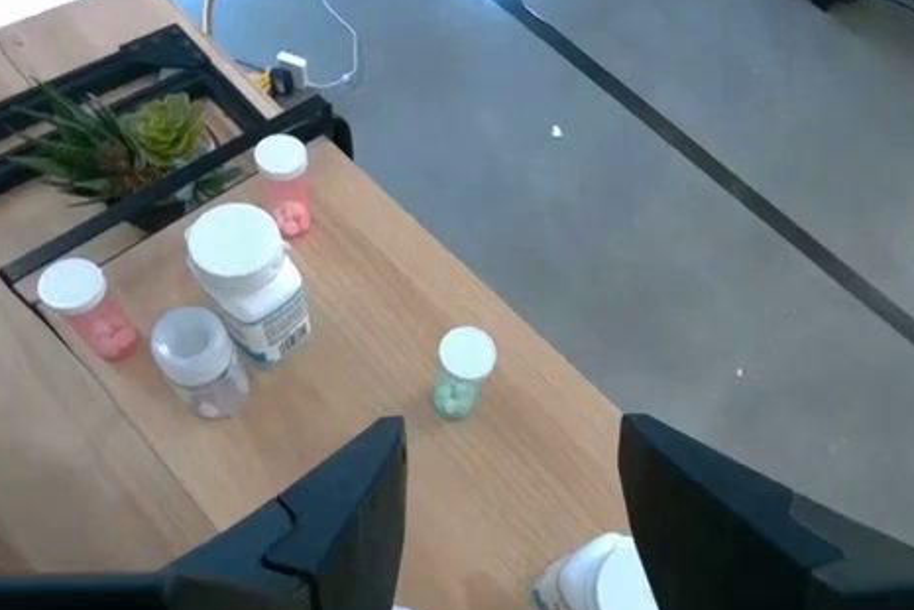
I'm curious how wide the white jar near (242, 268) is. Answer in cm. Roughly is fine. About 4 centimeters, judging by the image.
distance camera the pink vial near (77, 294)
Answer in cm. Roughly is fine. Looks like 28 centimeters.
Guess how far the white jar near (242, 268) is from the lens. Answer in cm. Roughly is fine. Roughly 27 centimeters from the viewpoint.
